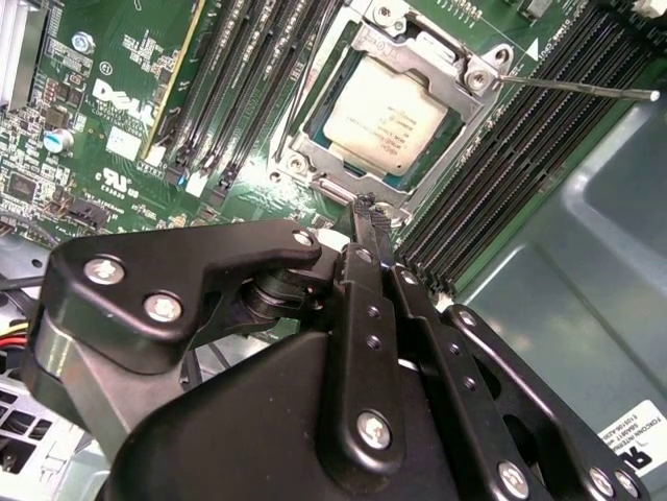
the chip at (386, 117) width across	43 mm
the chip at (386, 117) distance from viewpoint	173 mm
